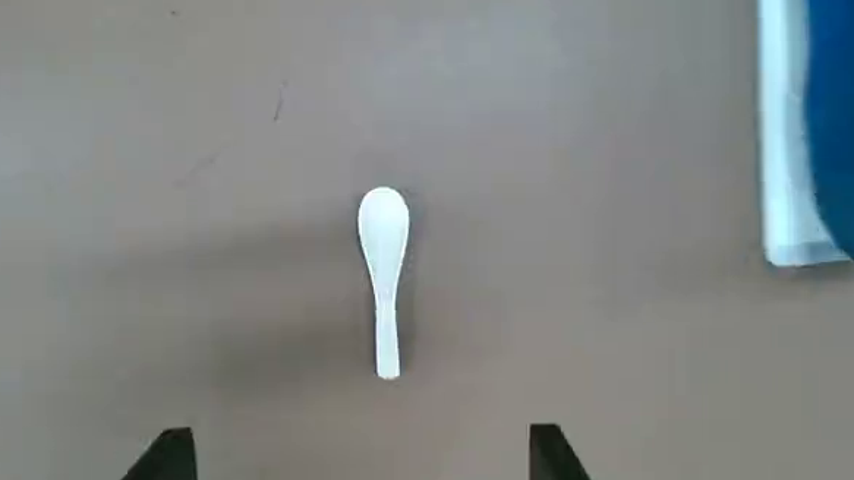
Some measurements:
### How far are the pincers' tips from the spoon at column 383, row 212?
Around 251 mm

